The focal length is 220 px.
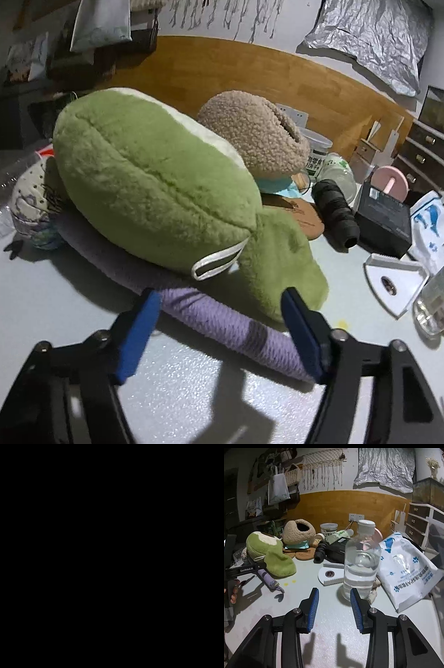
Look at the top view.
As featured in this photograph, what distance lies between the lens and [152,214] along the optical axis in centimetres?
9.8

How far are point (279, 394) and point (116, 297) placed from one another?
142mm

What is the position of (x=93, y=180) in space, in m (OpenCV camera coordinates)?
(-0.067, -0.022, 0.099)

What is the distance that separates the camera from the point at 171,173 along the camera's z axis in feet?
0.329

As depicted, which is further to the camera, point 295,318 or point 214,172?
point 214,172

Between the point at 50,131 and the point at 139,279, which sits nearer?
the point at 139,279

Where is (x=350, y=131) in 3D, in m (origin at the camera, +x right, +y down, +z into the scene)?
(0.642, -0.461, 0.909)

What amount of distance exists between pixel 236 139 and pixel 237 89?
2.791 feet

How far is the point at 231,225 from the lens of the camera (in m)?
0.115

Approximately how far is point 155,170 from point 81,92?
118.2 centimetres

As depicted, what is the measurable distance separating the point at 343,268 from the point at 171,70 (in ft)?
3.597

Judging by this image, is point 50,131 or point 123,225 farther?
point 50,131

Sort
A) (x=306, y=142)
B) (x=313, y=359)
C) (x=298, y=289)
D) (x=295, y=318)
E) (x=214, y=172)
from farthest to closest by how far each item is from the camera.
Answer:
1. (x=306, y=142)
2. (x=298, y=289)
3. (x=214, y=172)
4. (x=295, y=318)
5. (x=313, y=359)

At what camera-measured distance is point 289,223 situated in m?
0.150

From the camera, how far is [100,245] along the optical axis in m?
0.135

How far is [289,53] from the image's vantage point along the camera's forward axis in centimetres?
76.0

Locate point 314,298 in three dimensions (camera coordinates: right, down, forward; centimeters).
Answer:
(7.9, 6.4, 16.7)

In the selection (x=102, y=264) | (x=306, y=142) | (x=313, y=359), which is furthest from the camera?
(x=306, y=142)

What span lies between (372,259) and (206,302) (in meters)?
0.226

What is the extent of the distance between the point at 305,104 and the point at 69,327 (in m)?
1.121

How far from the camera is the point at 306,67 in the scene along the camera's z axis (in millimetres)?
783

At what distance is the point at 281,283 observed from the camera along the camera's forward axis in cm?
14.7

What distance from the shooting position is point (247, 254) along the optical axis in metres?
0.129
